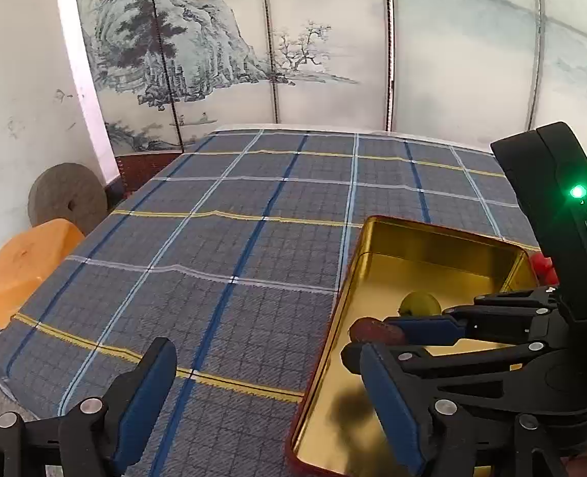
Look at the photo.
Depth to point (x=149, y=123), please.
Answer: 137.7 centimetres
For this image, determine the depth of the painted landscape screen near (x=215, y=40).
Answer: 107.2 centimetres
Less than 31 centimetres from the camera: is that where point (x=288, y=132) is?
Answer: no
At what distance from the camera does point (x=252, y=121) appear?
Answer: 127.1 centimetres
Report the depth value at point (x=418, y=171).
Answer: 49.3 centimetres
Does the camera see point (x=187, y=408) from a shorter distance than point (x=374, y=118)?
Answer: yes
